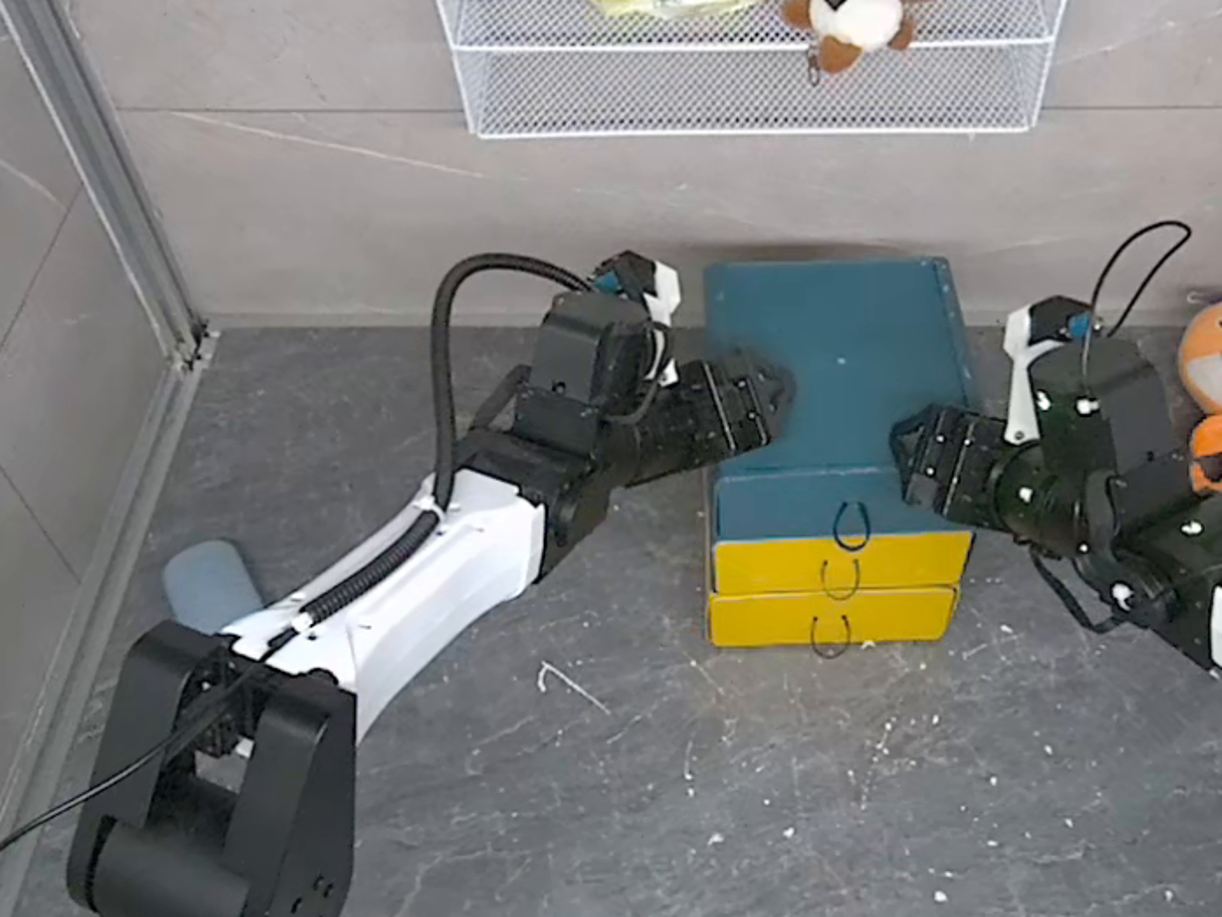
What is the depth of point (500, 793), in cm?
93.2
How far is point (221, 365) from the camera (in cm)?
120.7
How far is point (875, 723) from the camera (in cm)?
97.0
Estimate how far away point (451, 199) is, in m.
1.171
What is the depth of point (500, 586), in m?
0.632
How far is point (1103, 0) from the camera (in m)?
1.007
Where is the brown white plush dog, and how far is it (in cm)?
(852, 13), 86.5 cm
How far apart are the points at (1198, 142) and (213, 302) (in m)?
0.934
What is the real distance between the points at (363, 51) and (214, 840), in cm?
72.3
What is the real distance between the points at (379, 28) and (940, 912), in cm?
79.5
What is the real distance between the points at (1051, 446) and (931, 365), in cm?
23.9
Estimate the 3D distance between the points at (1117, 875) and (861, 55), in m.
0.597
